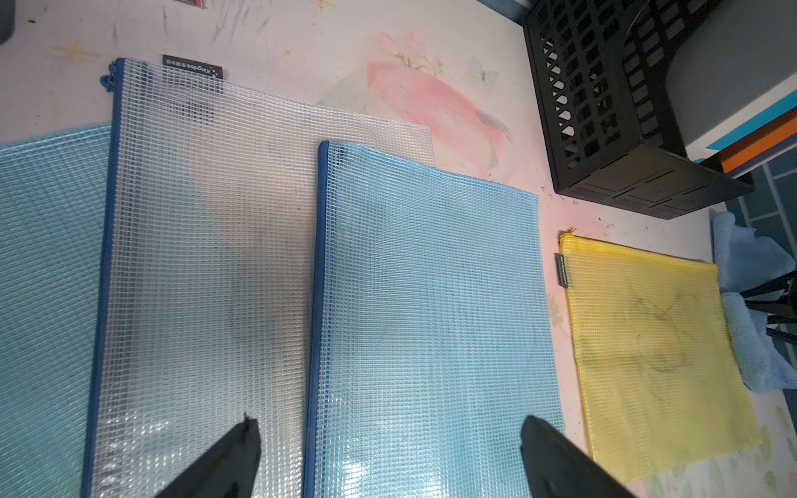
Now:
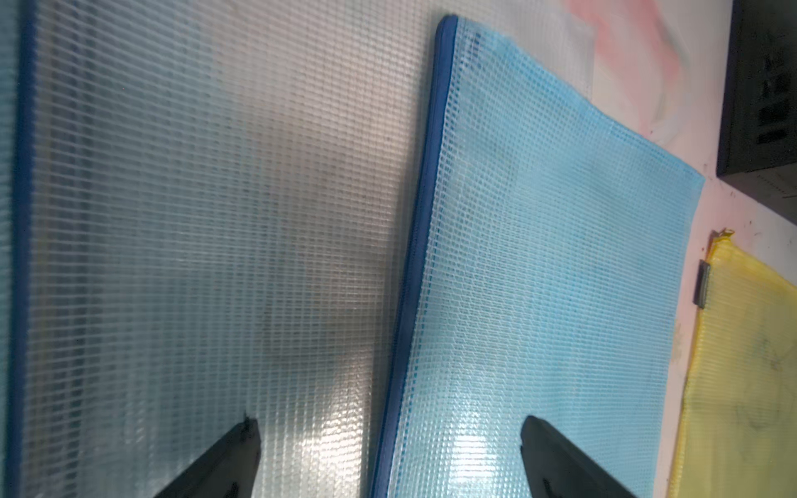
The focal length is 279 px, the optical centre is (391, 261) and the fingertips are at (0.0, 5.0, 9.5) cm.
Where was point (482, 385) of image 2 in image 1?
[385, 349]
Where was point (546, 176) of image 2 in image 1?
[410, 213]
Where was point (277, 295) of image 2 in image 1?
[236, 301]
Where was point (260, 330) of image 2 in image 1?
[228, 322]
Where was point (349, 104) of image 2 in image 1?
[272, 195]
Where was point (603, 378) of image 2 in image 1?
[490, 341]
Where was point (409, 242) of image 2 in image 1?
[315, 264]
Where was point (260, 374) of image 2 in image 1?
[229, 349]
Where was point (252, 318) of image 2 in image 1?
[222, 316]
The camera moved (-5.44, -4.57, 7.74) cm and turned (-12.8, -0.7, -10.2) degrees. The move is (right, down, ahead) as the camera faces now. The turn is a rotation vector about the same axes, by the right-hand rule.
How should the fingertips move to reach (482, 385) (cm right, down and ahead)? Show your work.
Same point in image 1: (385, 349)
Lens distortion: small
Corrected for the turn = (385, 349) rotated by (12.8, 0.7, 10.2) degrees = (379, 282)
Parallax in x = 379 − 482 = -103 px
Pixels from centre = 379 − 391 = -12 px
Depth = (focal length × move right − pixels from centre × move ahead) ÷ parallax = (279 × (-5.44) − (-12) × 7.74) ÷ (-103) = (-1517.76 − (-92.88)) ÷ (-103) = -1424.88 ÷ (-103) = 13.8 cm
Right of the camera ≈ 4.6 cm
Down from the camera ≈ 5.8 cm
Offset = (right, down, depth) − fingertips = (4.6, 5.8, 13.8) − (0.0, 5.0, 9.5) = (4.6, 0.8, 4.3) cm
Between the fingers? no
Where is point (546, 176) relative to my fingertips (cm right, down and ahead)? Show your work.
Same point in image 1: (410, 213)
Lens distortion: small
Corrected for the turn = (410, 213) rotated by (12.8, 0.7, 10.2) degrees = (429, 150)
Parallax in x = 429 − 546 = -117 px
Pixels from centre = 429 − 391 = 38 px
Depth = (focal length × move right − pixels from centre × move ahead) ÷ parallax = (279 × (-5.44) − 38 × 7.74) ÷ (-117) = (-1517.76 − 294.12) ÷ (-117) = -1811.88 ÷ (-117) = 15.5 cm
Right of the camera ≈ 8.7 cm
Down from the camera ≈ -4.5 cm
Offset = (right, down, depth) − fingertips = (8.7, -4.5, 15.5) − (0.0, 5.0, 9.5) = (8.7, -9.5, 6.0) cm
Between the fingers? no
